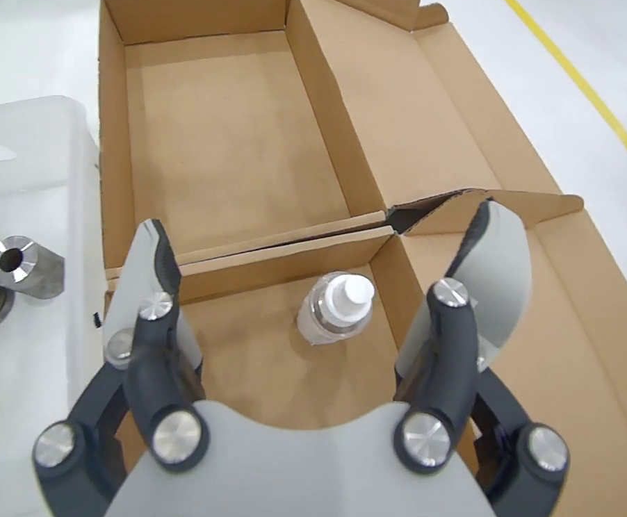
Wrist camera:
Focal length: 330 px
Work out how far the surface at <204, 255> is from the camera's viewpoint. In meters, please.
Depth: 0.238 m.

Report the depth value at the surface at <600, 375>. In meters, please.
Maybe 0.315 m.

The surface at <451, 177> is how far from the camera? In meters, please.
It's roughly 0.327 m from the lens.

